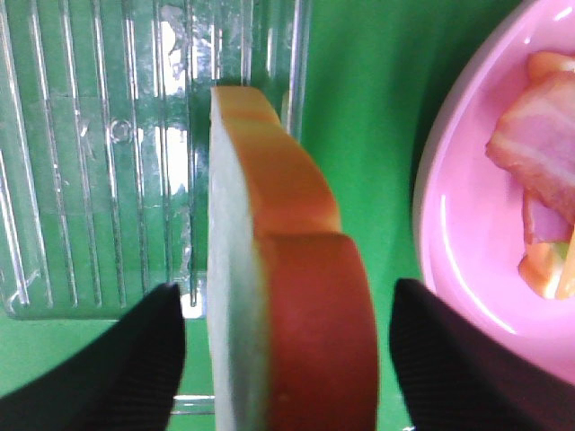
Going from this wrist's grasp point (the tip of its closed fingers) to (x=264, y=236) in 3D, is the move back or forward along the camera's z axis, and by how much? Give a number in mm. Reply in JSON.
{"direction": "back", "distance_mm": 40}

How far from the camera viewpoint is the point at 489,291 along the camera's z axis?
0.218 meters

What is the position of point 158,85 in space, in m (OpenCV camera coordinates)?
(-0.050, -0.043, 0.175)

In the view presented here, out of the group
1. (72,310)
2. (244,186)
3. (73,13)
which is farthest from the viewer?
(72,310)

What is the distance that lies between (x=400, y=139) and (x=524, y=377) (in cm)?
13.2

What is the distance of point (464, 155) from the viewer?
0.187 metres

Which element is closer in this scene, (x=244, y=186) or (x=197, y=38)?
(x=244, y=186)

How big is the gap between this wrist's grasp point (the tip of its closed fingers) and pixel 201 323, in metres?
0.114

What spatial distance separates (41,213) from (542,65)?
211mm

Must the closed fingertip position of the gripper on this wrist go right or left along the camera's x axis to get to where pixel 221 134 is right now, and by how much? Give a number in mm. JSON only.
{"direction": "left", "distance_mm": 20}

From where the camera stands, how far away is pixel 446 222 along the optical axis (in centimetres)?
19.4

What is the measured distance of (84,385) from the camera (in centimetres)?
7.2

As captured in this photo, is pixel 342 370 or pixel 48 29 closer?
pixel 342 370

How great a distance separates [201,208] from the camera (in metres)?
0.196

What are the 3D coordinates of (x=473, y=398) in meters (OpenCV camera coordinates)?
(0.031, 0.034, 0.074)

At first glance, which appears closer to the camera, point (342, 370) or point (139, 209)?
point (342, 370)

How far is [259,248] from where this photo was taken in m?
0.079

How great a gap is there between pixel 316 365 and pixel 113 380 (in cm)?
3.4

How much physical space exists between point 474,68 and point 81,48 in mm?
143

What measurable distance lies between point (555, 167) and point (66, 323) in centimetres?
22.4

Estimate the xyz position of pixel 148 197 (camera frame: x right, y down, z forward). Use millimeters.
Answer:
(-59, 1, 193)

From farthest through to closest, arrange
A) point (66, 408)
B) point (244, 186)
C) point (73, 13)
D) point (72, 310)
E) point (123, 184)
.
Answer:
point (72, 310), point (123, 184), point (73, 13), point (244, 186), point (66, 408)

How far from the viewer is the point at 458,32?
17.7 cm

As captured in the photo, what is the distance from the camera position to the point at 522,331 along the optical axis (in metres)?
0.225

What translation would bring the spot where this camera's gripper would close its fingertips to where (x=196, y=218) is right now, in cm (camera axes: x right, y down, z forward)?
(-4.0, -2.1, 7.7)

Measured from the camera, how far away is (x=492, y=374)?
7.4 cm

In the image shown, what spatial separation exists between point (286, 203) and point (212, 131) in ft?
0.295
